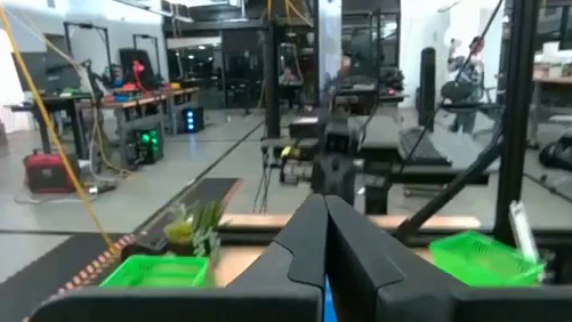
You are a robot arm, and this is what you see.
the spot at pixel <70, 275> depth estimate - 7 feet.
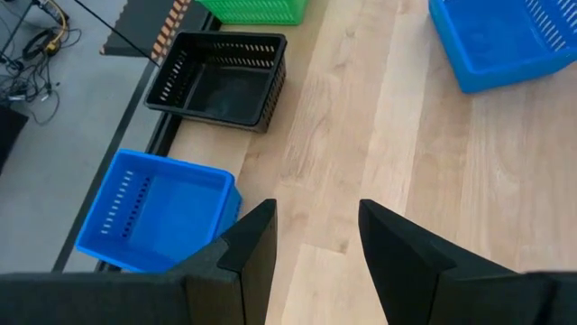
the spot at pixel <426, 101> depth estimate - 1 foot.
